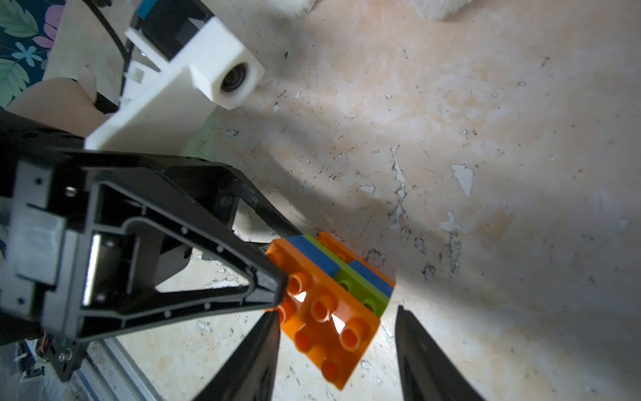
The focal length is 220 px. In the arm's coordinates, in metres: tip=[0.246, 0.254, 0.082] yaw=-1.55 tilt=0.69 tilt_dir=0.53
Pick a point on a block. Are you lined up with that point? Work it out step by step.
Block: pixel (330, 295)
Spot straight below the gripper: (332, 321)
Offset right in the picture ≈ -0.002 m
Offset up in the picture ≈ 0.010 m
Picture right, in the arm's axes = (cos(yaw), sin(yaw)) = (cos(-1.55), sin(-1.55)) = (0.021, -1.000)
Picture up, in the arm's axes = (-sin(yaw), cos(yaw)) = (1.000, 0.021)
Move = offset right * picture right + offset up * picture up = -0.002 * (0.021, -1.000) + 0.010 * (1.000, 0.021) = (0.010, 0.002) m
Goal = tip + move = (0.246, 0.254) + (0.010, 0.002) = (0.256, 0.256) m
Length of the move = sqrt(0.010^2 + 0.002^2) = 0.010 m
Lined up (within 0.02 m)? 0.010 < 0.02, so yes
